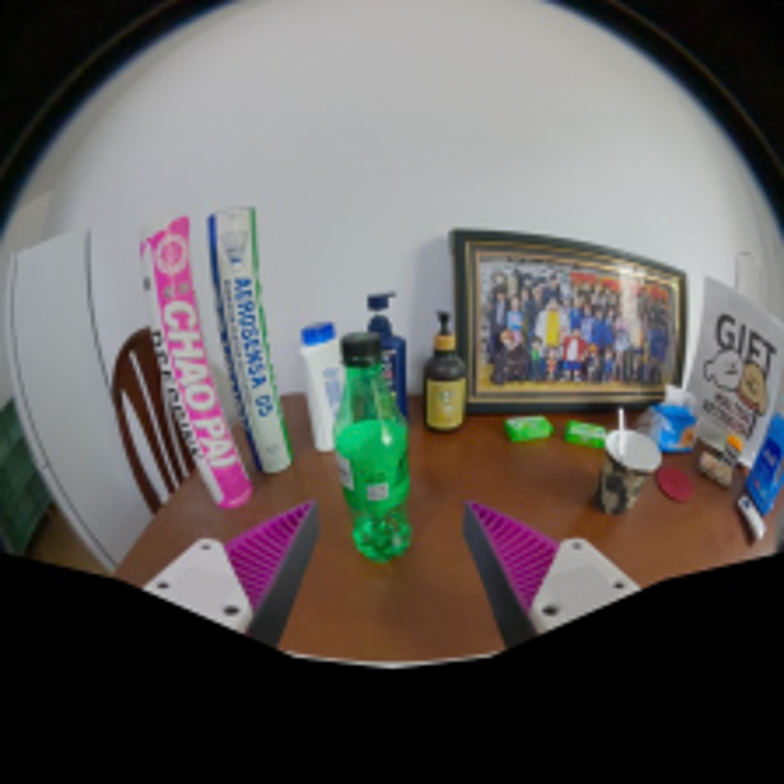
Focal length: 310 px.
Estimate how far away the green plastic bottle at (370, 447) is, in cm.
25.2
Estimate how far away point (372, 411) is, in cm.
23.6
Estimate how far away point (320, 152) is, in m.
0.476
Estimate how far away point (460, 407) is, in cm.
51.8
